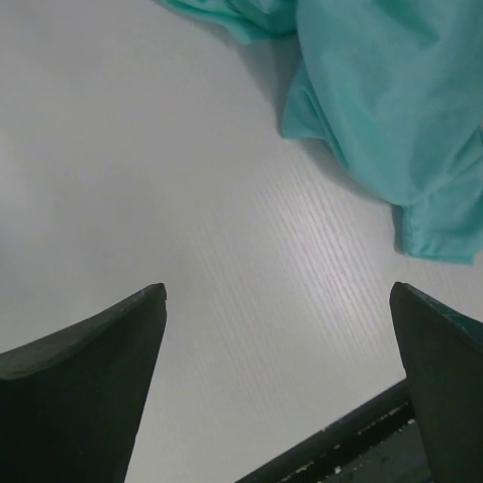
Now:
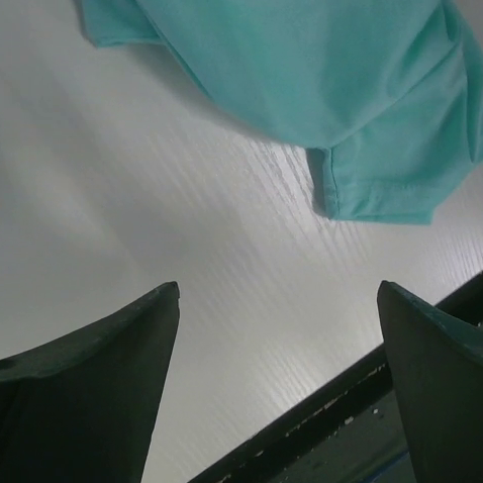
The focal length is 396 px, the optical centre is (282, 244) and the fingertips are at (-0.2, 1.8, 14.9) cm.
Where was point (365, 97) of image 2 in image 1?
[433, 175]
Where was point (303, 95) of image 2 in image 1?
[397, 172]
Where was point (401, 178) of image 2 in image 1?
[453, 230]
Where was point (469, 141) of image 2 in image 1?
out of view
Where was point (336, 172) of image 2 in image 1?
[412, 222]
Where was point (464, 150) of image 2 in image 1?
out of view
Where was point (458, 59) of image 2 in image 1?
out of view
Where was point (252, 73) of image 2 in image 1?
[372, 157]
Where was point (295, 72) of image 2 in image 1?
[394, 158]
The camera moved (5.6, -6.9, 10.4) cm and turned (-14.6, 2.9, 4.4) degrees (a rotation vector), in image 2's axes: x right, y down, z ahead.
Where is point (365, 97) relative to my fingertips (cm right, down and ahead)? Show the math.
Match in image 1: (433, 175)
Lens distortion: small
Without the rotation = (433, 175) rotated by (14.6, -2.9, -4.4) degrees = (412, 54)
Disparity in x = 412 - 365 = 47 px
Pixels from centre = 412 - 282 = 130 px
Depth = (focal length * move right - pixels from centre * move ahead) / disparity = (396 * 5.6 - 130 * 10.4) / 47 = (2217.6 - 1352) / 47 = 865.6 / 47 = 18.4 cm
Right of the camera = (x - centre x) * depth / focal length = (365 - 282) * 18.4 / 396 = 3.9 cm
Down from the camera = (y - centre y) * depth / focal length = (97 - 244) * 18.4 / 396 = -6.8 cm
Offset = (right, down, depth) - fingertips = (3.9, -6.8, 18.4) - (-0.2, 1.8, 14.9) = (4.1, -8.6, 3.5) cm
Between the fingers? no
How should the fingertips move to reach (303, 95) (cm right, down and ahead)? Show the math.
Match in image 1: (397, 172)
Lens distortion: small
Without the rotation = (397, 172) rotated by (14.6, -2.9, -4.4) degrees = (374, 53)
Disparity in x = 374 - 303 = 71 px
Pixels from centre = 374 - 282 = 92 px
Depth = (focal length * move right - pixels from centre * move ahead) / disparity = (396 * 5.6 - 92 * 10.4) / 71 = (2217.6 - 956.8) / 71 = 1260.8 / 71 = 17.8 cm
Right of the camera = (x - centre x) * depth / focal length = (303 - 282) * 17.8 / 396 = 0.9 cm
Down from the camera = (y - centre y) * depth / focal length = (95 - 244) * 17.8 / 396 = -6.7 cm
Offset = (right, down, depth) - fingertips = (0.9, -6.7, 17.8) - (-0.2, 1.8, 14.9) = (1.1, -8.5, 2.9) cm
Between the fingers? no
